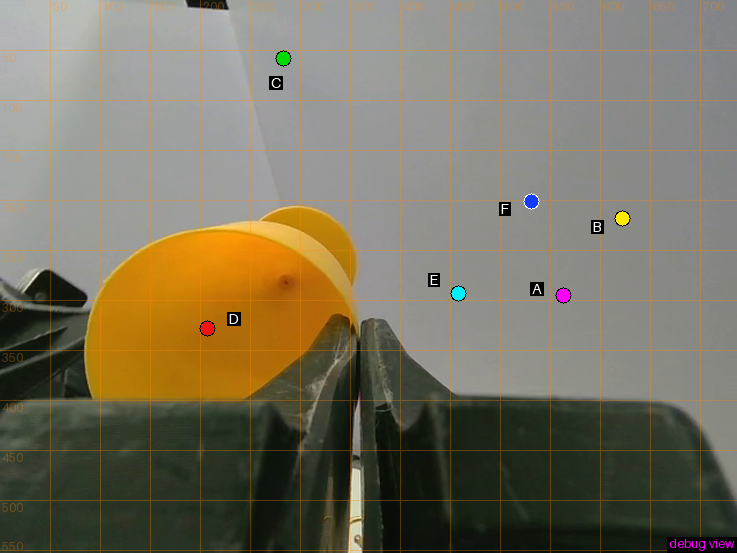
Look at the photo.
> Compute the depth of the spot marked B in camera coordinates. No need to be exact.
0.53 meters
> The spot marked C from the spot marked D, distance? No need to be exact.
0.75 meters
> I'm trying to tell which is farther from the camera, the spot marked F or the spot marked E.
the spot marked E
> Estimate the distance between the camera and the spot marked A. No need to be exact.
0.61 meters
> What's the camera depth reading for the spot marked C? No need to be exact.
0.77 meters
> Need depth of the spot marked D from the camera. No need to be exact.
0.13 meters
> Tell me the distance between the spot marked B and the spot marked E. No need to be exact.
0.26 meters
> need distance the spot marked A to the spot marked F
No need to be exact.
0.14 meters
